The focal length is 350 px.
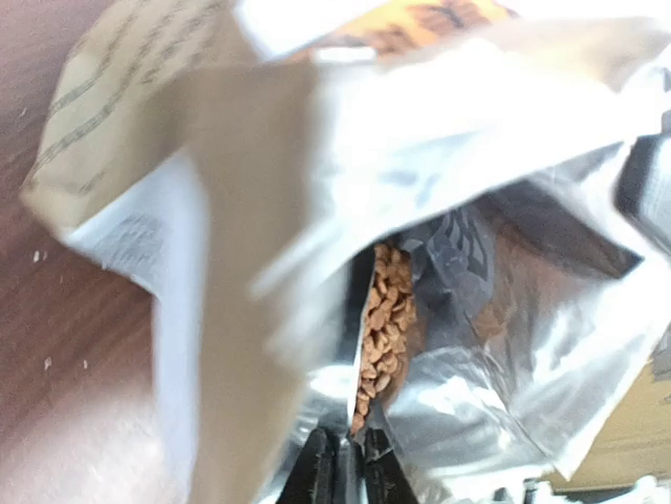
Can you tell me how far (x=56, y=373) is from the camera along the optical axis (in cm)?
14.4

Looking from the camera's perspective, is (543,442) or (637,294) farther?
(543,442)

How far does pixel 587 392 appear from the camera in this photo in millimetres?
94

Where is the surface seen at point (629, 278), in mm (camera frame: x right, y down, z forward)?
(66, 4, 63)

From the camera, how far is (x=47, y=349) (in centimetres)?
14.4

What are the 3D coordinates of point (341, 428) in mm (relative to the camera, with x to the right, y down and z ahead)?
(-1, 43, 84)

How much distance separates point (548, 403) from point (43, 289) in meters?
0.250

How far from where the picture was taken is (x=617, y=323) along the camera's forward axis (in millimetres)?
76

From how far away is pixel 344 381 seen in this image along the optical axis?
89mm

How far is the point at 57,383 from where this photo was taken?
0.469 feet

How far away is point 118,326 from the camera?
0.182 meters

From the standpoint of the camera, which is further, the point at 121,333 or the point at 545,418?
the point at 121,333

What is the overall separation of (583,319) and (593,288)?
13mm

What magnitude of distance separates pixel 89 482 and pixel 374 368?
0.605 feet

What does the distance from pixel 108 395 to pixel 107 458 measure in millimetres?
39

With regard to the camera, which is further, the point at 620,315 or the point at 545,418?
the point at 545,418

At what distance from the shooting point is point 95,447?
0.149m

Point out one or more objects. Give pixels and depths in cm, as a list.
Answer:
- silver scoop (350,396): 8.7 cm
